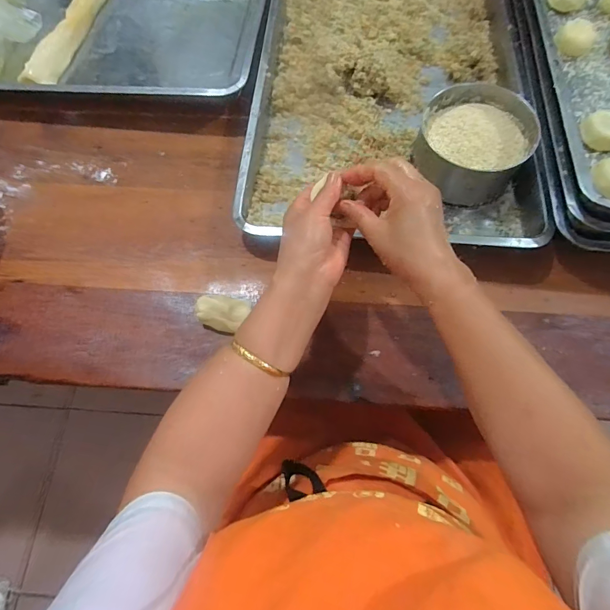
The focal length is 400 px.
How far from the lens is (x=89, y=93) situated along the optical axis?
541 millimetres

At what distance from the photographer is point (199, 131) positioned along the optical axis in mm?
599

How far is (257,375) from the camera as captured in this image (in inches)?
13.95

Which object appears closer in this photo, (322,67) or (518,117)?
(518,117)

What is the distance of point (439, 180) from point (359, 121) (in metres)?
0.16

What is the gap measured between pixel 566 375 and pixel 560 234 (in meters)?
0.17

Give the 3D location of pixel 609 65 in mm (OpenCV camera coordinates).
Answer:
(441, -350, 570)

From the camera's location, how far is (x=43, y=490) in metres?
1.06

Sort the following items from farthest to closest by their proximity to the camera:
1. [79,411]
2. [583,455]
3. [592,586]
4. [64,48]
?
1. [79,411]
2. [64,48]
3. [583,455]
4. [592,586]

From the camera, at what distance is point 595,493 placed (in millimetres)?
304

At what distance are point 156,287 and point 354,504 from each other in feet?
1.15

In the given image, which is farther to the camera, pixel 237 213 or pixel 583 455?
pixel 237 213

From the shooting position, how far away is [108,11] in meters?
0.68

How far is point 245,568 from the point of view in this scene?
0.24m

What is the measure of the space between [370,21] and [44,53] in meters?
0.55

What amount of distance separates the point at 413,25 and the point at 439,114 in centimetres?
24.1

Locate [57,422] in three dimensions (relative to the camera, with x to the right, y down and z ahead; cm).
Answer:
(-67.0, 31.1, 107.5)

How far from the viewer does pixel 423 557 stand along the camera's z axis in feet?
0.77

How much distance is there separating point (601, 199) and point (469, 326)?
23.4 centimetres

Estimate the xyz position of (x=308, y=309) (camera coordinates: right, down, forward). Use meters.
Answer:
(0.003, 0.003, 0.360)

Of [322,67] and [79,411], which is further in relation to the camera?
[79,411]

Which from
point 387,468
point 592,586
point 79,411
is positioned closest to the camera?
point 592,586

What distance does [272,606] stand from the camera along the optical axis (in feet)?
0.69
